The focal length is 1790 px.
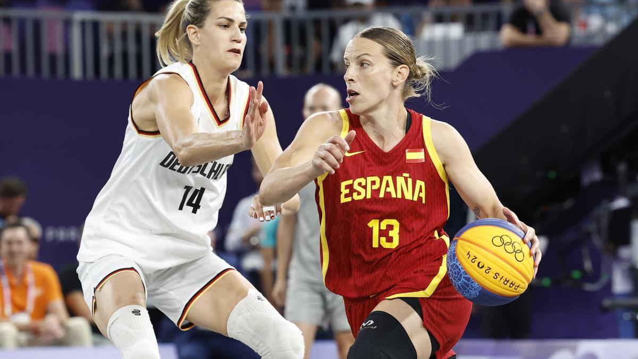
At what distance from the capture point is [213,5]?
27.1 feet

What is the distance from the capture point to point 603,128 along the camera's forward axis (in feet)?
50.0

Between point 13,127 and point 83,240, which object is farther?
point 13,127

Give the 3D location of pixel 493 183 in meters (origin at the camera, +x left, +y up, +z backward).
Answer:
(-1.57, -0.03, -16.12)

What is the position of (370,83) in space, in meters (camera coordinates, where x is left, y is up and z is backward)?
(-0.22, 0.41, -7.73)

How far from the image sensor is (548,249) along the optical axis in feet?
58.5

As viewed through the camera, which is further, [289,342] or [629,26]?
[629,26]

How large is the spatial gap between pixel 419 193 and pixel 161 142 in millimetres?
1205

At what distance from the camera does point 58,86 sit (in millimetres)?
18219

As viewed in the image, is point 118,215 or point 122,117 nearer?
point 118,215

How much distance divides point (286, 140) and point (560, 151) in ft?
12.0

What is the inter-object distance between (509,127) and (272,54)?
3.90m

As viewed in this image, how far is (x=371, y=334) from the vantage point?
23.7 ft

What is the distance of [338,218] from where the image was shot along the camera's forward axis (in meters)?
7.77

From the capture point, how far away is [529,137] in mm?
15820

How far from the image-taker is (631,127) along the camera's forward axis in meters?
15.1

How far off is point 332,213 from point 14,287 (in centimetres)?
729

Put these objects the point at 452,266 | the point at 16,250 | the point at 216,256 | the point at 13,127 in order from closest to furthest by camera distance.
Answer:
the point at 452,266 < the point at 216,256 < the point at 16,250 < the point at 13,127

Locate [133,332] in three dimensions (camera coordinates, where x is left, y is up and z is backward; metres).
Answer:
(0.77, -0.63, -7.41)

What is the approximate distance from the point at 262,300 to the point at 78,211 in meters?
10.3

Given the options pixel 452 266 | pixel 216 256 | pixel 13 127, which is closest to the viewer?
pixel 452 266

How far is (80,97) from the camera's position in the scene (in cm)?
1836

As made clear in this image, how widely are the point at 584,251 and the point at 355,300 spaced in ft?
32.7
